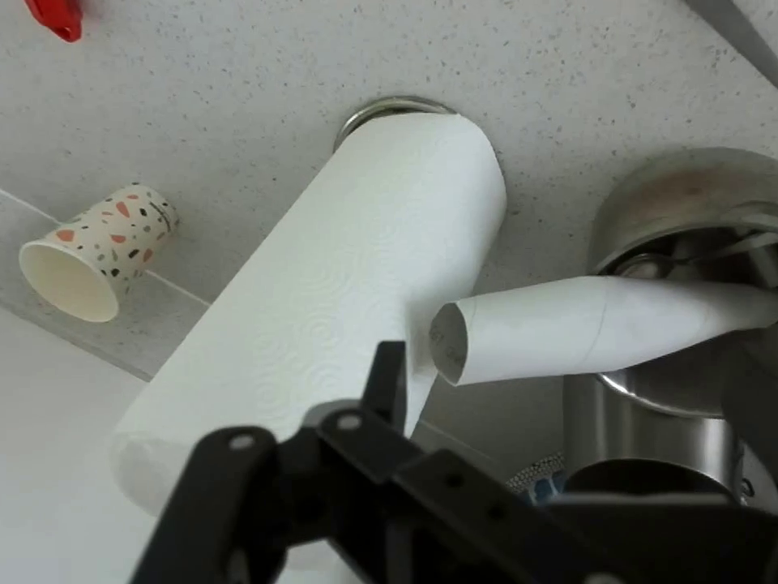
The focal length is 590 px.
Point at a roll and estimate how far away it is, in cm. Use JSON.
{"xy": [593, 323], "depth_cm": 33.3}
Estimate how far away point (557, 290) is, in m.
0.333
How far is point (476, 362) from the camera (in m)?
0.290
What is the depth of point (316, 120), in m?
0.454
